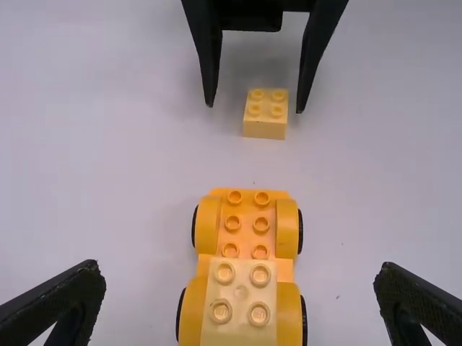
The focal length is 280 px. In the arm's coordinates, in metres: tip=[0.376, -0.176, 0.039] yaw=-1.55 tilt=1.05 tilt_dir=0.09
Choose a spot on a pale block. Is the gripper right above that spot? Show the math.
Pale block: at (240, 306)
Where the gripper would land: (247, 297)
Offset right in the picture ≈ -0.003 m
Offset up in the picture ≈ -0.004 m
Picture right, in the arm's axes = (cos(yaw), sin(yaw)) = (cos(-1.55), sin(-1.55)) = (0.021, -1.000)
Picture up, in the arm's axes = (-sin(yaw), cos(yaw)) = (1.000, 0.021)
Move = offset right × picture right + offset up × picture up = -0.003 × (0.021, -1.000) + (-0.004) × (1.000, 0.021) = (-0.004, 0.003) m
New position = tip + move = (0.376, -0.176) + (-0.004, 0.003) = (0.372, -0.173) m
Length of the move = √((-0.004)² + 0.003²) = 0.005 m
Lined up (within 0.02 m)? 0.005 < 0.02, so yes
